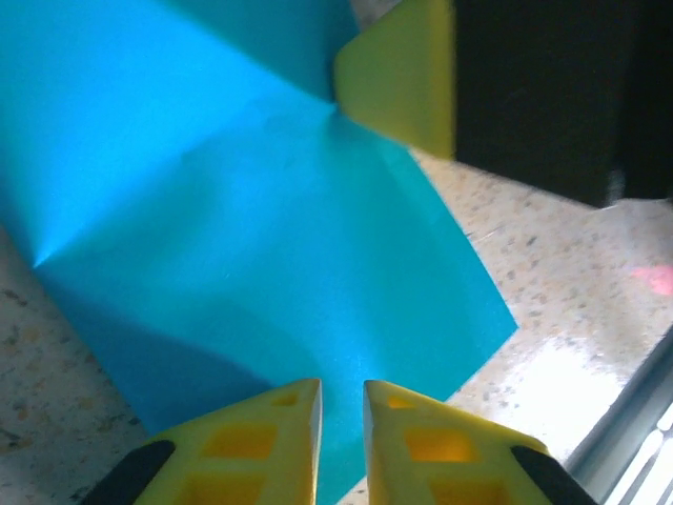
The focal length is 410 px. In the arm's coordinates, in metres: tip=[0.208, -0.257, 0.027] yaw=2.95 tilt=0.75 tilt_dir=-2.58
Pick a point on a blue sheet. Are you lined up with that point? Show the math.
Blue sheet: at (237, 244)
Going straight down, the gripper lands at: (306, 383)
Error right in the picture ≈ -0.019 m
Error up in the picture ≈ 0.036 m
Picture right, in the arm's axes = (cos(yaw), sin(yaw)) = (cos(2.95), sin(2.95)) = (-0.982, 0.190)
Picture up, in the arm's axes = (-sin(yaw), cos(yaw)) = (-0.190, -0.982)
Move = error right * picture right + error up * picture up = -0.019 * (-0.982, 0.190) + 0.036 * (-0.190, -0.982) = (0.012, -0.039) m
New position = tip + move = (0.208, -0.257) + (0.012, -0.039) = (0.220, -0.296) m
Distance to move = sqrt(0.012^2 + (-0.039)^2) = 0.041 m
Lined up (within 0.02 m)? 0.041 >= 0.02, so no
